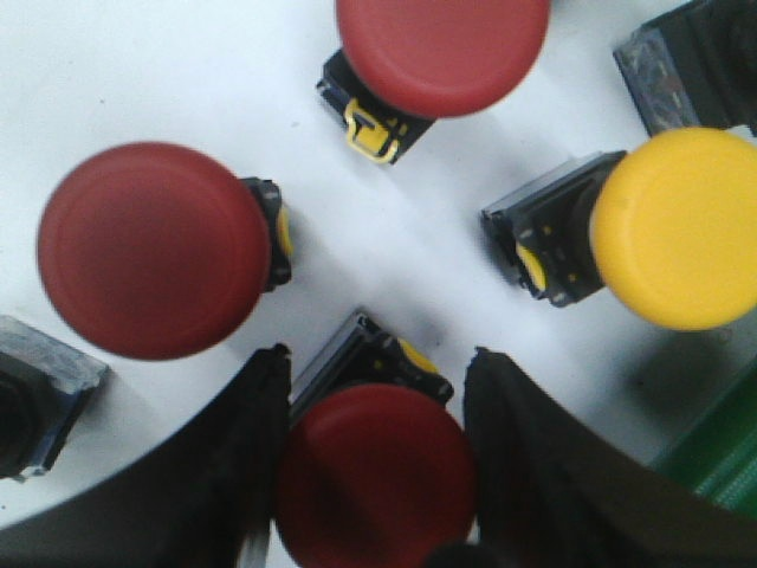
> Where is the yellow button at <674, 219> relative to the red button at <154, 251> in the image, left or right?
Right
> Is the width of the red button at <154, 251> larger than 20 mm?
Yes
